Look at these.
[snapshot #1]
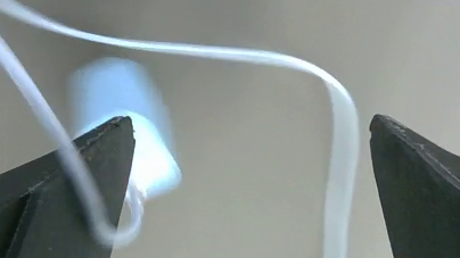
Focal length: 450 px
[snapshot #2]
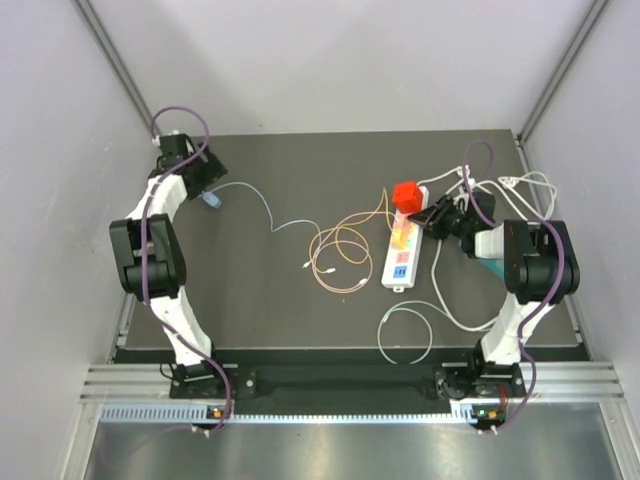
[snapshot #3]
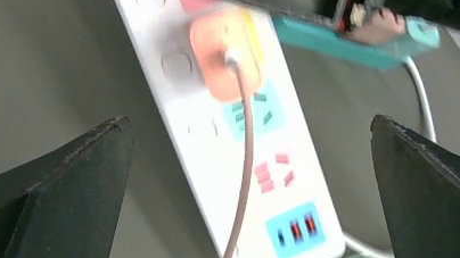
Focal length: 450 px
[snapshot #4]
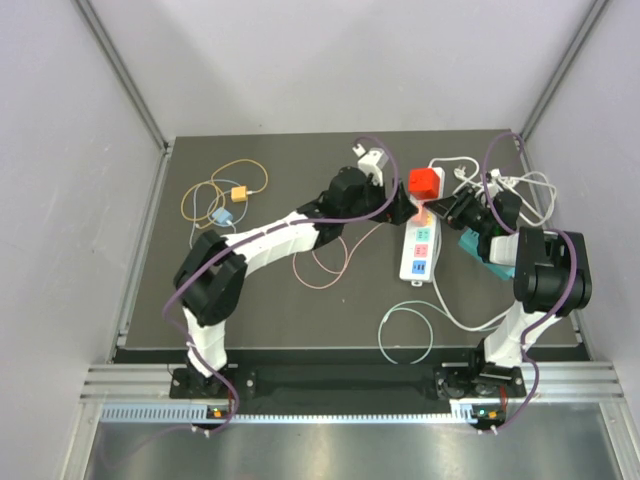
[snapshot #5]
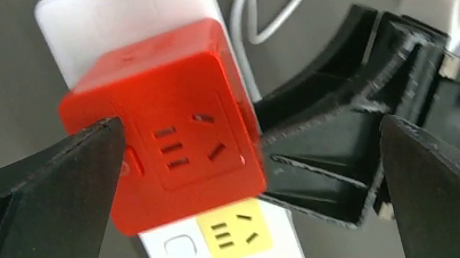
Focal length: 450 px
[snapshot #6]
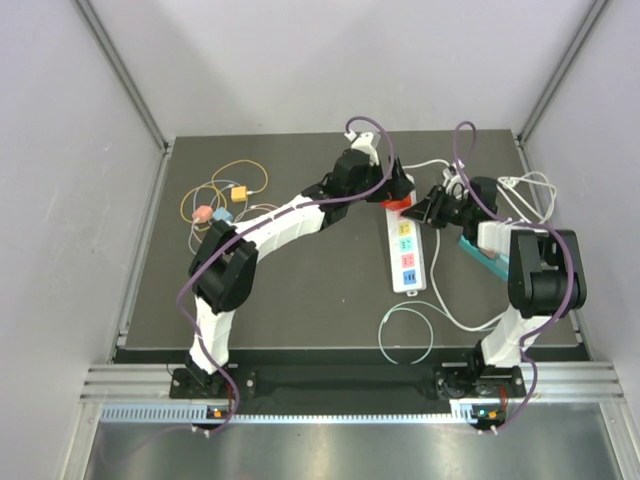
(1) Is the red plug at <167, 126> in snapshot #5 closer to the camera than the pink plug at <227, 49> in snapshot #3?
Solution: yes
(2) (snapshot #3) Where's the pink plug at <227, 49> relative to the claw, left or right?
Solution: left
